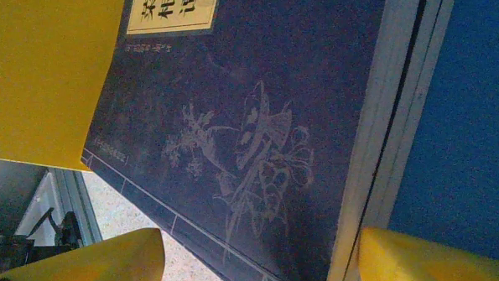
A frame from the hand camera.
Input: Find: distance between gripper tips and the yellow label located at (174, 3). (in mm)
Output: 119 millimetres.
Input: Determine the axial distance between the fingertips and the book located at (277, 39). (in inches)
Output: 1.5 inches.
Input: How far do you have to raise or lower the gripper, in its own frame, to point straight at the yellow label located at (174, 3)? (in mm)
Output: Up by 54 millimetres.
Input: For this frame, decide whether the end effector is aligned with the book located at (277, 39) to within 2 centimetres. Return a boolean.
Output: False
